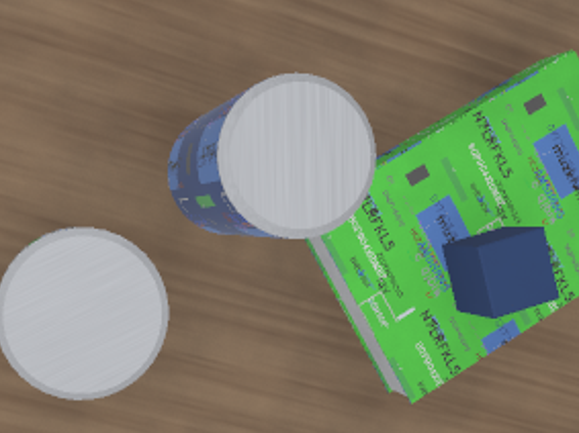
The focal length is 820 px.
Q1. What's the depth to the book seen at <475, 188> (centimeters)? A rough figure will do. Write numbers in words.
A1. forty-six centimetres

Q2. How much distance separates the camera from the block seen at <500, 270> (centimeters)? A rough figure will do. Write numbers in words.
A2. forty-two centimetres

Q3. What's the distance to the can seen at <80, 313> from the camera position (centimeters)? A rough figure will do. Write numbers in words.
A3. thirty-nine centimetres

